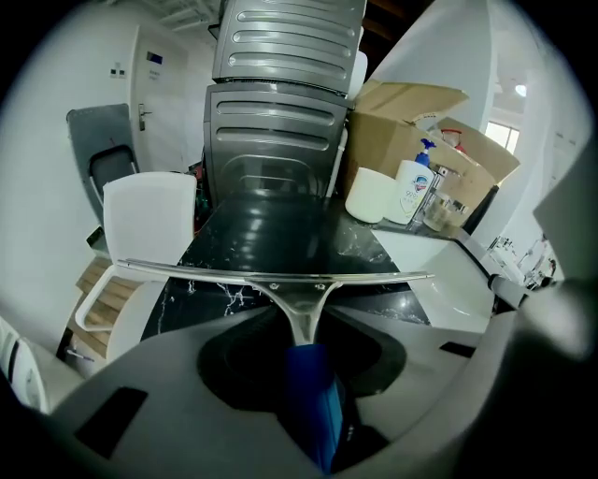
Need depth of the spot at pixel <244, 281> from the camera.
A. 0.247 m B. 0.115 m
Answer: B
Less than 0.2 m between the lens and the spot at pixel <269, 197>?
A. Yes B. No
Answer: B
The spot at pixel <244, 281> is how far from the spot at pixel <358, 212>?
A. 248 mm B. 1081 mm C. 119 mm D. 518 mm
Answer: A
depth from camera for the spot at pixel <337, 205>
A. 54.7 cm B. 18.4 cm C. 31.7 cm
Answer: C
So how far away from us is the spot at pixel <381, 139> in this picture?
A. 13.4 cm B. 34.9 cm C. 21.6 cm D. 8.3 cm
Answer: B
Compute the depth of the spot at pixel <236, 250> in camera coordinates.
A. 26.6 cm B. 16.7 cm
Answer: B
